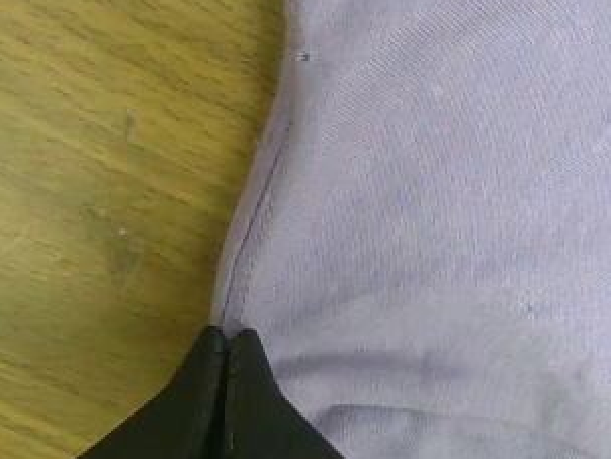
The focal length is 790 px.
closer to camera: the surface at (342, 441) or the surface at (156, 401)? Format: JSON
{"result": "surface at (156, 401)"}
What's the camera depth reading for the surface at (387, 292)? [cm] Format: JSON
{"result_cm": 15.1}
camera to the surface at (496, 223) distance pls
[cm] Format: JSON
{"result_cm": 15.1}
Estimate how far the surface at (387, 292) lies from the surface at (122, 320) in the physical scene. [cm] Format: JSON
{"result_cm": 5.1}
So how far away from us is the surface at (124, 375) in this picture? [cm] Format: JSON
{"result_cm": 15.5}
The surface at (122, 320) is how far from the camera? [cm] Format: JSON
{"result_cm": 15.2}
